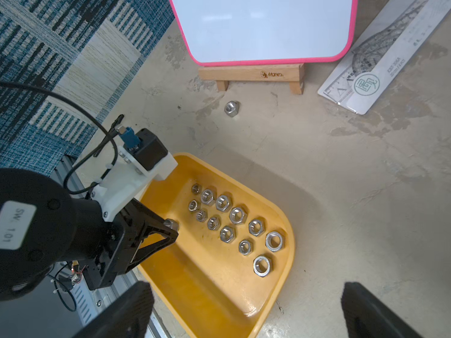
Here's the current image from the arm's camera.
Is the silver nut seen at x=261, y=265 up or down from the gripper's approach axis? down
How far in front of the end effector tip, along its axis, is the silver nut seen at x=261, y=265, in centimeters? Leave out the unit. 14.2
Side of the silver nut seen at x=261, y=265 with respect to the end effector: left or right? right
